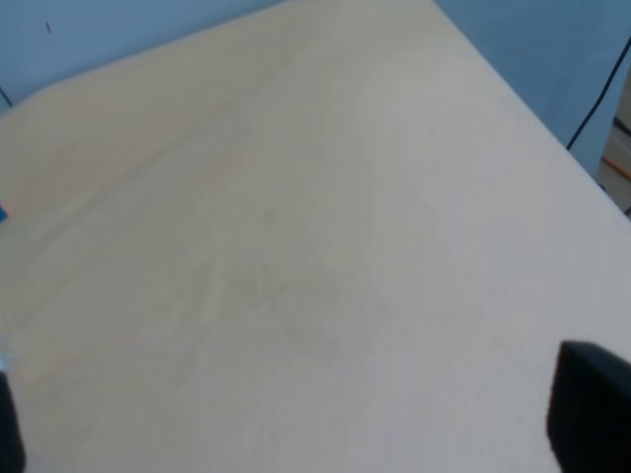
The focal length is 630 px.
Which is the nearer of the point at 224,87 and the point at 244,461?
the point at 244,461

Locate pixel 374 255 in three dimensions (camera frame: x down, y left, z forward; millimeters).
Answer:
(14, -44, 467)

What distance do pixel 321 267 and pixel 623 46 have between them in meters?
0.806

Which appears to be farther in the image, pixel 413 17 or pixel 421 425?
pixel 413 17

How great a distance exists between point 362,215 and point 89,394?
0.234 m

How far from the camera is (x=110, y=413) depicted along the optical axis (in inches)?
16.53

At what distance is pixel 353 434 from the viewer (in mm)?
388

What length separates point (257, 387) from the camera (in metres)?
0.415

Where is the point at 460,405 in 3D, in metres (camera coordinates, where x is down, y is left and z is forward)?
(0.104, -0.090, 0.390)

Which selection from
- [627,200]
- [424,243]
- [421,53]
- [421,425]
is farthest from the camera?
[627,200]

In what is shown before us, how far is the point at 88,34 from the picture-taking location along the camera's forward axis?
70.6cm

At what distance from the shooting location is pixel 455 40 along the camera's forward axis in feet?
2.044

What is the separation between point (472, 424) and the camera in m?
0.382

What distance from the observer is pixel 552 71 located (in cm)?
101.1

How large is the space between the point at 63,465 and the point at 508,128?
41.6cm

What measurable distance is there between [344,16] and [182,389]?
436 millimetres

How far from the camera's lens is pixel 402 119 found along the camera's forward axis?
1.831ft

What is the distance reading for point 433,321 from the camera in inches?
16.83

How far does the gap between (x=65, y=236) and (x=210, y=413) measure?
0.213m

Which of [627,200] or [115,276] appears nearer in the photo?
[115,276]

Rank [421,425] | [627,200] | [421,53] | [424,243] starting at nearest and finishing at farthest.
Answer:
[421,425] → [424,243] → [421,53] → [627,200]

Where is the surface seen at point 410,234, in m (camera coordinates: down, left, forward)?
(-0.002, -0.071, 0.475)

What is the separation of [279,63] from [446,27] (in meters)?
0.169
